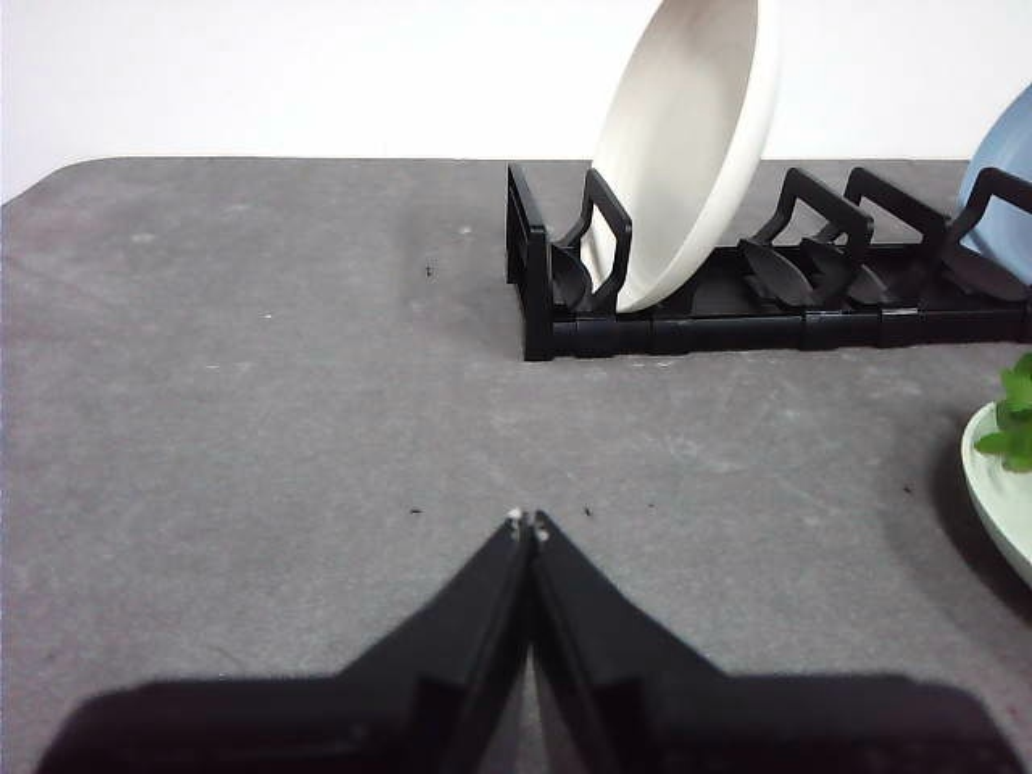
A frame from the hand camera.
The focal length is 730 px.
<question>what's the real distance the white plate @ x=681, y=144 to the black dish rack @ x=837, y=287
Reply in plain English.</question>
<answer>~12.6 centimetres</answer>
